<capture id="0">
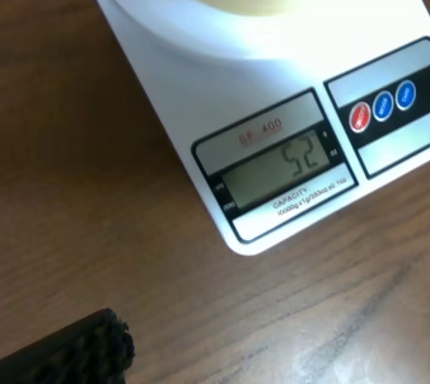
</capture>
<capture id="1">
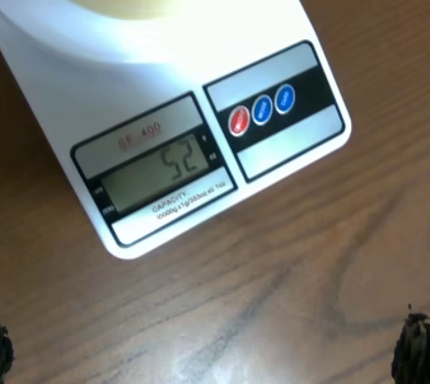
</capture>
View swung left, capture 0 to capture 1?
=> no
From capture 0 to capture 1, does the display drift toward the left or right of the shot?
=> left
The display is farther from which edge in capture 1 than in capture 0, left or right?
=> right
